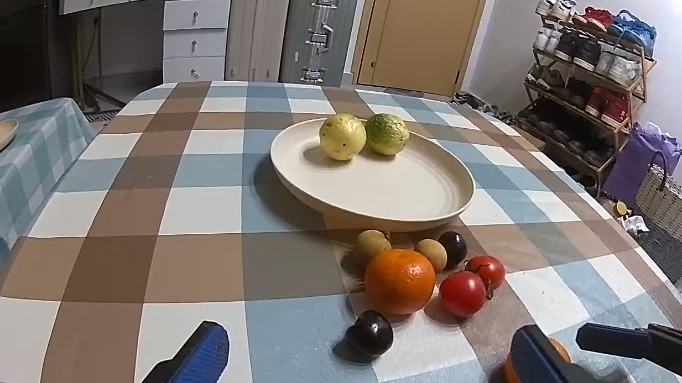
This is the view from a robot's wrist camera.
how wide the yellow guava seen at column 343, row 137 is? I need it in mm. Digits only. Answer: 53
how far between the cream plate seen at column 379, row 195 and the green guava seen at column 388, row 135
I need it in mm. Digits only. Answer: 91
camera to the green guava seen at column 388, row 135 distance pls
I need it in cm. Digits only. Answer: 39.8
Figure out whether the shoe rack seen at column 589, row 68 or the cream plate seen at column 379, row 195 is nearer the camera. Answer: cream plate
